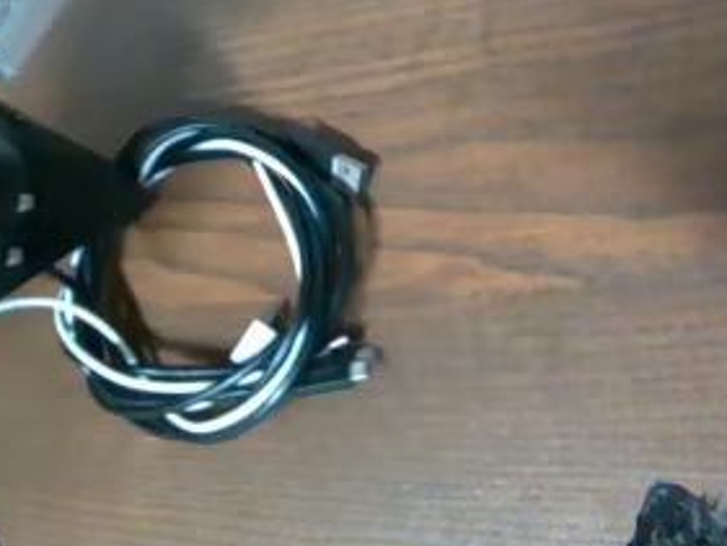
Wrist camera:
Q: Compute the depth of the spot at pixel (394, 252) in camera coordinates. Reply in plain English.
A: Around 29.7cm.
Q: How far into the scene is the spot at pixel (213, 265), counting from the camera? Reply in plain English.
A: Approximately 32.6cm.
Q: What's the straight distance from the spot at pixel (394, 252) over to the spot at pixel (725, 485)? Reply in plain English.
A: 12.5cm or so.
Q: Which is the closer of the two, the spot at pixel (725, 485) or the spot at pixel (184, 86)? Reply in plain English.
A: Should be the spot at pixel (725, 485).
